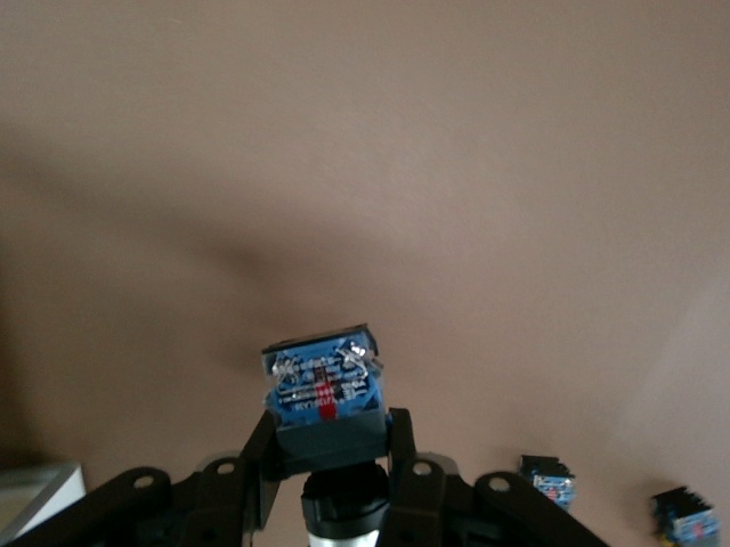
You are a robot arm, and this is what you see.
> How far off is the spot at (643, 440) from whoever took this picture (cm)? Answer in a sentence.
It's 36.9 cm away.
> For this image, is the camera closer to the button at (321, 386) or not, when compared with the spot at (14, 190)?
yep
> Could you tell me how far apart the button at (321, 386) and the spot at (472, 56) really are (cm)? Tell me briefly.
Just about 26.3 cm.
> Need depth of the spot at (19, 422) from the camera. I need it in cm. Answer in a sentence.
That's 32.4 cm.
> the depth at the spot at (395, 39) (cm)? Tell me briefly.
Roughly 29.7 cm.
